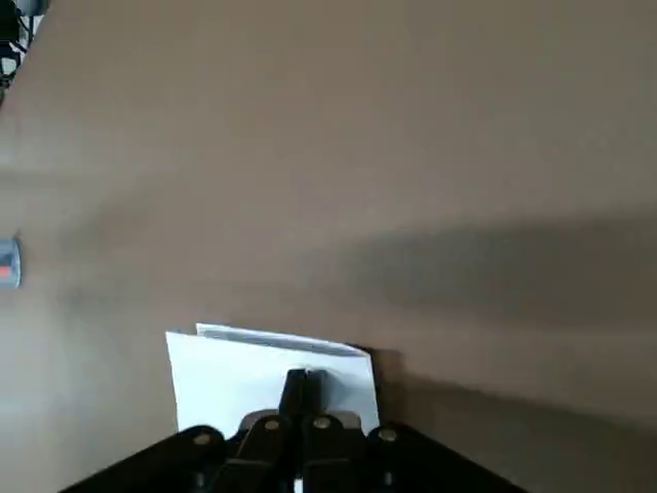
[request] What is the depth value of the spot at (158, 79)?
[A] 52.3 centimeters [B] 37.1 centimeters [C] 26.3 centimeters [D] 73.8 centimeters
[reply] [C]
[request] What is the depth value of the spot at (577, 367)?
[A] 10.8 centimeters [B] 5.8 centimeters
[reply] [A]
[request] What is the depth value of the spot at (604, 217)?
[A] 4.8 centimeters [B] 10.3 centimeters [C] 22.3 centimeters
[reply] [B]
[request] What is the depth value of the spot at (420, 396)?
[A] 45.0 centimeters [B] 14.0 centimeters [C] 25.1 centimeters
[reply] [B]
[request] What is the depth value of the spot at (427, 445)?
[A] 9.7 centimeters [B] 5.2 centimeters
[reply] [A]
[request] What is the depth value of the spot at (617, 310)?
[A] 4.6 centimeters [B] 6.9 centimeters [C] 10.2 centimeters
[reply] [C]
